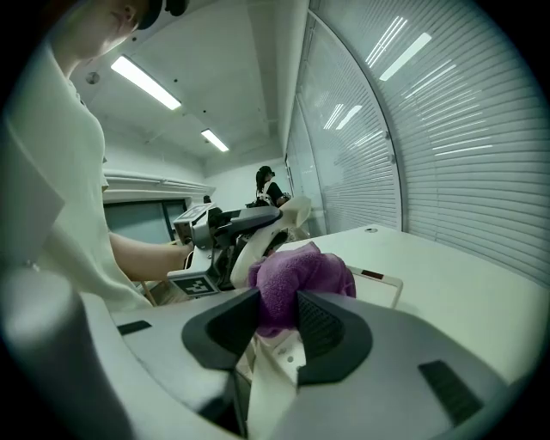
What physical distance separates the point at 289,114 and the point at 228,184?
3.360 meters

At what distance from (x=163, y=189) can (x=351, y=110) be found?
3.638m

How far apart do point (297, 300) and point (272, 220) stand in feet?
0.388

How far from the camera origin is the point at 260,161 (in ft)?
14.698

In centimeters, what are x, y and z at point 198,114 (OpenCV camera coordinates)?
(-179.5, -247.2, 222.8)

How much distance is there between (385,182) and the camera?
1.682 feet

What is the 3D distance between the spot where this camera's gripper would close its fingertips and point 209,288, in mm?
84

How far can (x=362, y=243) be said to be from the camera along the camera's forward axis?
46.7cm

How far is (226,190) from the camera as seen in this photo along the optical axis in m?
4.618

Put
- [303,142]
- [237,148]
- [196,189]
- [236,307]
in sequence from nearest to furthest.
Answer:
[236,307]
[303,142]
[196,189]
[237,148]

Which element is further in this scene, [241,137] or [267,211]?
[241,137]

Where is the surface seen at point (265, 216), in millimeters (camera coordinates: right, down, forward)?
(-16, -7, 187)

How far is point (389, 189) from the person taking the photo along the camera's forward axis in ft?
1.623

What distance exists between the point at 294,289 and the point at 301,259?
0.025m

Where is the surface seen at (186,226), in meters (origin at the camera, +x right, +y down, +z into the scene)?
(-0.147, 0.008, 0.186)

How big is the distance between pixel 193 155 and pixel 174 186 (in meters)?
1.842

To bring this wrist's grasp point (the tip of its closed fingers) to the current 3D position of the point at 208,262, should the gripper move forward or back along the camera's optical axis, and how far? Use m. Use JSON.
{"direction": "forward", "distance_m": 0.032}

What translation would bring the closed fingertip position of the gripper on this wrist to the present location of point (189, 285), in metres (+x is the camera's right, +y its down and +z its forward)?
(-0.099, 0.025, 0.025)

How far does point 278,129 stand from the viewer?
373.4 cm

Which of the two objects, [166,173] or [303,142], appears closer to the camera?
[303,142]

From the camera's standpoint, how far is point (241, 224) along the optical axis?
184 millimetres

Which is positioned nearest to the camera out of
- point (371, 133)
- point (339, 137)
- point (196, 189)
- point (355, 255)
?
point (355, 255)

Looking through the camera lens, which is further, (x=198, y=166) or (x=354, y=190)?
(x=198, y=166)

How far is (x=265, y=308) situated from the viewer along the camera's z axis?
0.307 feet

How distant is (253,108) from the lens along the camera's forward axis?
275.1 cm

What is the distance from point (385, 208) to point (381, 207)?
0.033 m

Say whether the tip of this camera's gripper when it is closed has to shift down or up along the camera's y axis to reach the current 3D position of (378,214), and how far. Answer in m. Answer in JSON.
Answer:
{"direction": "up", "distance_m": 0.093}
